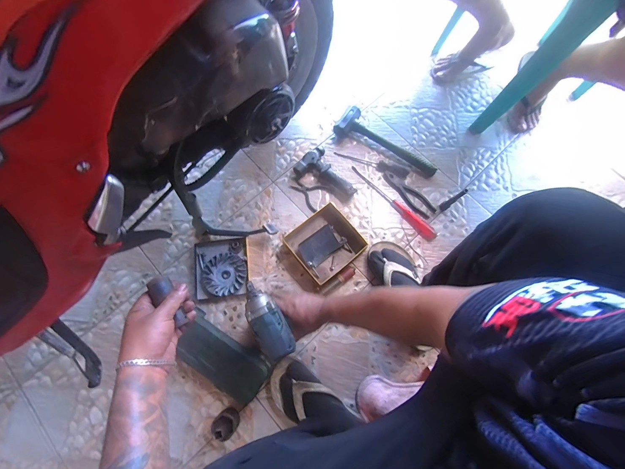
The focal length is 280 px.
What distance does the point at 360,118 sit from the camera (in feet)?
2.901

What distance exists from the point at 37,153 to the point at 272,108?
1.161 ft

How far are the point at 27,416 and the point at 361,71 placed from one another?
1529mm

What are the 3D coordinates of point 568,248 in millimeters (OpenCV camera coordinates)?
(313, 17, 339)

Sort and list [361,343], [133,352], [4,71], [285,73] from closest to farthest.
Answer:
1. [4,71]
2. [133,352]
3. [285,73]
4. [361,343]

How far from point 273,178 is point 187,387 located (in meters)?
0.594

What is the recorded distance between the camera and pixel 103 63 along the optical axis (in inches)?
15.09

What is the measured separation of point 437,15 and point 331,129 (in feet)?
1.724

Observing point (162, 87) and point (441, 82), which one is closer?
point (162, 87)

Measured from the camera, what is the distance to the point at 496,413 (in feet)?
0.730

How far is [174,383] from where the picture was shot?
67.3 cm

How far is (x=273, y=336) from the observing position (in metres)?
0.494

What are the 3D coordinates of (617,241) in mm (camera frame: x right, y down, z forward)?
(328, 7, 299)

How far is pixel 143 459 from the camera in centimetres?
27.0

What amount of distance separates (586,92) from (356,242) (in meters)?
0.939

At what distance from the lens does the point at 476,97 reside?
0.962m

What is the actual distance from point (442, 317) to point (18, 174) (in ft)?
1.842

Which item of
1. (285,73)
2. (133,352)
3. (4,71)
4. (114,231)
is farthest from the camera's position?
(285,73)

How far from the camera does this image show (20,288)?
1.309ft

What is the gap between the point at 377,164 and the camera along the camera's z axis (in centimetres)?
85.5

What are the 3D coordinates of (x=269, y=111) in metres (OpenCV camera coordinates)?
(-0.082, -0.236, 0.530)

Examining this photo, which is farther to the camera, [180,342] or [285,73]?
[180,342]

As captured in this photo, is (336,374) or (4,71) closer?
(4,71)
